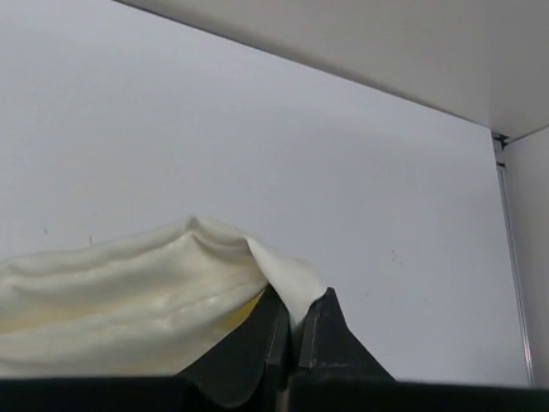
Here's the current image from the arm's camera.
The estimated depth of point [523, 214] from the camera is 96.0 cm.
Point [523, 214] lies at a distance from point [242, 144] of about 62.0 cm.
Weighing point [169, 117] against point [84, 214] for camera distance, the nearer is point [84, 214].
